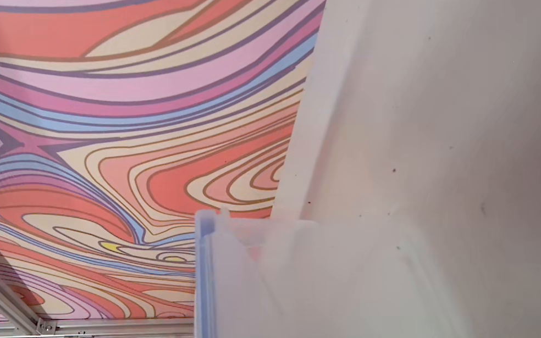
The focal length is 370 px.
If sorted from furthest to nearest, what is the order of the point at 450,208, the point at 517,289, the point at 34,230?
the point at 34,230 → the point at 450,208 → the point at 517,289

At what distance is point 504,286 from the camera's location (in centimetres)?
11.9

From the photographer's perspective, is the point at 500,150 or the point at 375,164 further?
the point at 375,164

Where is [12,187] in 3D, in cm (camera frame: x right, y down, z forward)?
(-33.1, 2.1, 42.5)

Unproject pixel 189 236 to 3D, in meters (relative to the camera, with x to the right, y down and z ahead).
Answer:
(-0.126, 0.096, 0.542)

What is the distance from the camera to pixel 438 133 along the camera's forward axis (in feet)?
0.49

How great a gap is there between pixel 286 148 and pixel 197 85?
0.412 feet

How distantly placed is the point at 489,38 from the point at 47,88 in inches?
13.76

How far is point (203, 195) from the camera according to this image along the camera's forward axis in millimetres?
476

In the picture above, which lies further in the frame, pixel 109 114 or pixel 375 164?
pixel 109 114

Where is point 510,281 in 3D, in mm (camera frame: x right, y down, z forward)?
(67, 31, 117)

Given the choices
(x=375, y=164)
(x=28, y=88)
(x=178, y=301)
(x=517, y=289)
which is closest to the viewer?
(x=517, y=289)

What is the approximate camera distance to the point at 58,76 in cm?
32.7

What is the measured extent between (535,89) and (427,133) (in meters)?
0.04

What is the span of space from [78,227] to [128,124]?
21.8 centimetres

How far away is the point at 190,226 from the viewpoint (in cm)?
52.3

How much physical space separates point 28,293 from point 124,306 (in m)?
0.19

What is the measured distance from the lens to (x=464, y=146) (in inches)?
5.40

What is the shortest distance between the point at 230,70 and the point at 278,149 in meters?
0.11

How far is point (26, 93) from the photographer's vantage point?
334 millimetres

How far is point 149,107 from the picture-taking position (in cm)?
36.8

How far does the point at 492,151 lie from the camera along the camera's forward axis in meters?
0.13

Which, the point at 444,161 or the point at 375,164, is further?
the point at 375,164
